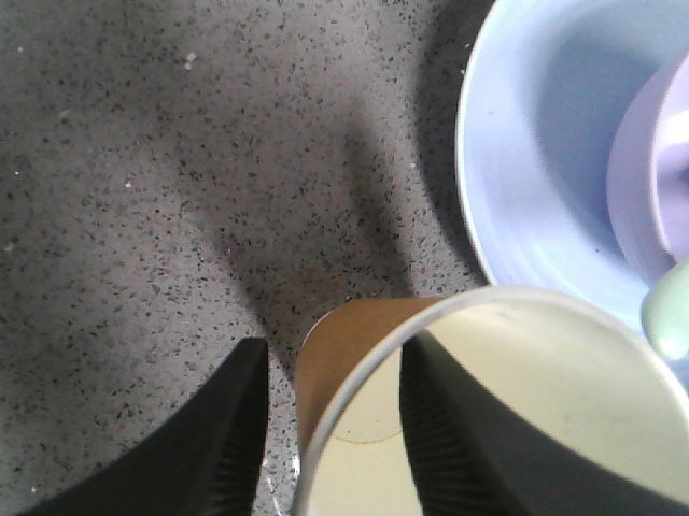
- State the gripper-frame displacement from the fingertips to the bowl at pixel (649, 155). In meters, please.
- 0.11m to the right, 0.03m up and 0.09m forward
